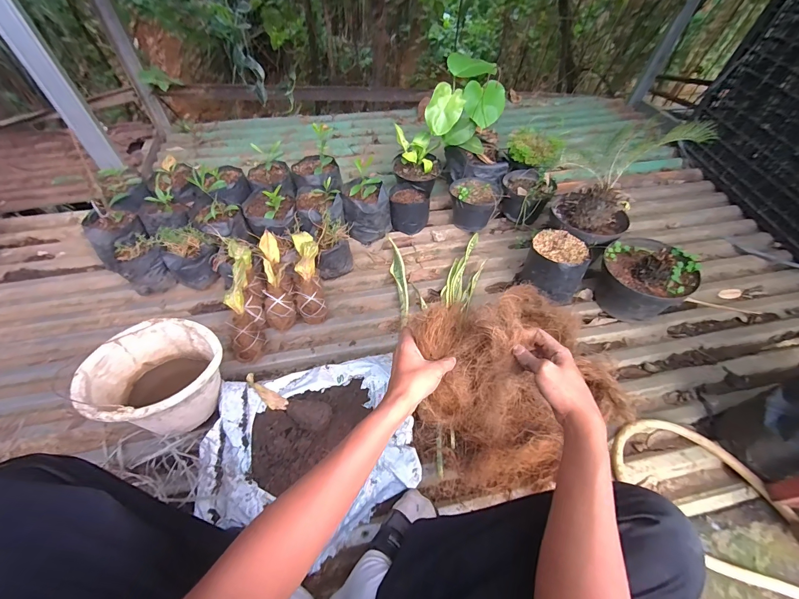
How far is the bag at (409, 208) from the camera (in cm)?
118.5
